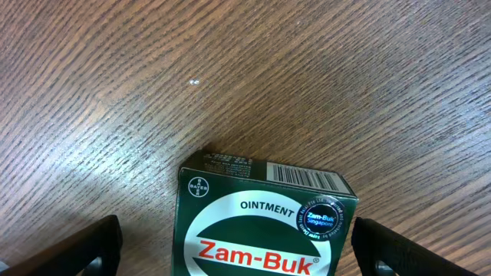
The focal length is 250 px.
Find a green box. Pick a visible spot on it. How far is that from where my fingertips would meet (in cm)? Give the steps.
Where the fingertips would meet: at (242, 228), depth ≈ 9.5 cm
Green box: at (265, 211), depth ≈ 9.1 cm
Ahead = object depth − fingertip depth = 9.1 − 9.5 = -0.4 cm
Right of the fingertips ≈ 0.8 cm
Down from the fingertips ≈ -0.8 cm
Distance = √(ahead² + right² + down²) = √((-0.4)² + 0.8² + (-0.8)²) = 1.2 cm
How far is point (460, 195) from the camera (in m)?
0.11
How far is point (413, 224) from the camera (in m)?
0.11
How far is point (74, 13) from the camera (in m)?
0.11
